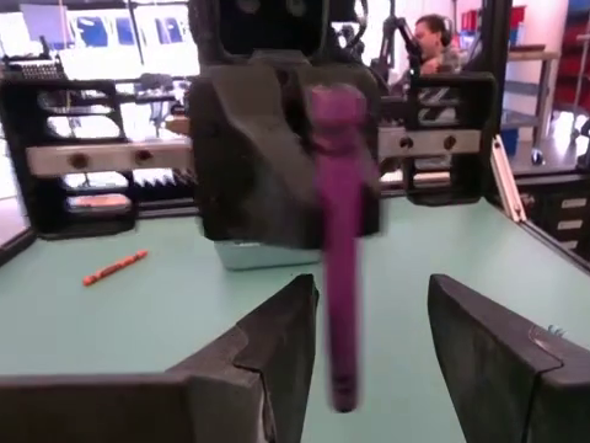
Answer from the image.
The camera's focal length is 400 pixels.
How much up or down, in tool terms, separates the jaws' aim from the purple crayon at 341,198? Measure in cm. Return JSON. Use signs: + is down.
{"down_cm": -3.1}

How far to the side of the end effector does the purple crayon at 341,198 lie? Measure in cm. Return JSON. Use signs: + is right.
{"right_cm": -0.9}

